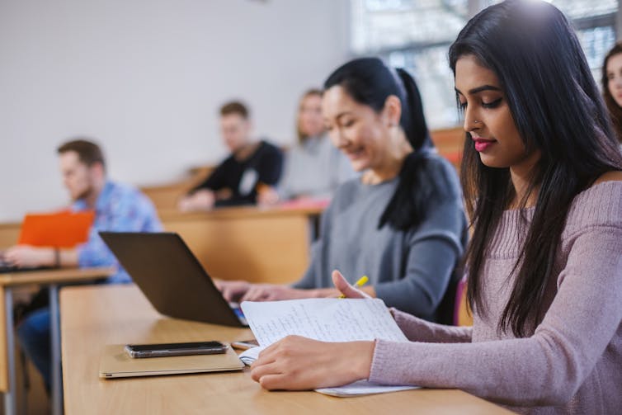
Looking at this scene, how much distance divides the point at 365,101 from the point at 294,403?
1065 mm

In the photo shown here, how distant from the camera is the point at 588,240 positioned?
2.93 feet

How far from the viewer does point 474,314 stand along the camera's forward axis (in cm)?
111

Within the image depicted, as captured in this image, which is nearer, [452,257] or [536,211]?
[536,211]

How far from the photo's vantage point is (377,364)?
840 mm

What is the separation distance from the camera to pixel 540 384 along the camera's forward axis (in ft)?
2.67

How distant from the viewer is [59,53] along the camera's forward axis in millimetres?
5113

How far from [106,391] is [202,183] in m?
3.86

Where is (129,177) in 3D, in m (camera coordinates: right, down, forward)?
(-1.31, -0.21, 5.46)

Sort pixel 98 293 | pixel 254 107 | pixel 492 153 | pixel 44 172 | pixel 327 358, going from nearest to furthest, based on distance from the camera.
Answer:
pixel 327 358 → pixel 492 153 → pixel 98 293 → pixel 44 172 → pixel 254 107

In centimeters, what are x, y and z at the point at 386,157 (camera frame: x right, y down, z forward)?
(18, -12, 179)

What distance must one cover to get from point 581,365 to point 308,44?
219 inches

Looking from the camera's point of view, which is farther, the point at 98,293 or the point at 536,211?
the point at 98,293

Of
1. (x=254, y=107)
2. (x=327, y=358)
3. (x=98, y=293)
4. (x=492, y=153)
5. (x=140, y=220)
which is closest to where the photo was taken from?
(x=327, y=358)

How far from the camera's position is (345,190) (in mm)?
1931

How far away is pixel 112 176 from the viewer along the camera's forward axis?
17.6ft

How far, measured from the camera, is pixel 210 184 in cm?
470

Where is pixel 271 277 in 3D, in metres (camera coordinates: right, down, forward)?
(-0.17, 0.31, 3.29)

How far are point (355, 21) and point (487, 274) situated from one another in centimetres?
527

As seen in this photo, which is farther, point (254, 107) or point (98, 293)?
point (254, 107)

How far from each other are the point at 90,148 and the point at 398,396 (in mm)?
2822

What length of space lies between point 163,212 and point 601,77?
256 centimetres

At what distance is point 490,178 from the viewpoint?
1.15 metres
